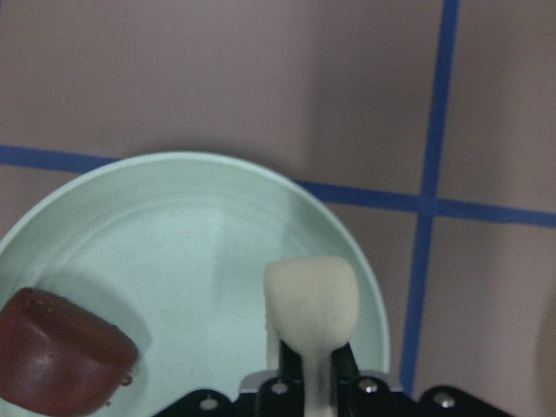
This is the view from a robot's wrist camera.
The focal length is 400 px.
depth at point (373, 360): 21 cm
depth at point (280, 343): 15 cm
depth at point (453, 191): 23 cm
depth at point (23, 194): 20 cm
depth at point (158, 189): 20 cm
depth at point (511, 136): 23 cm
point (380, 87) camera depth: 22 cm
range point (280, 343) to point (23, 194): 15 cm
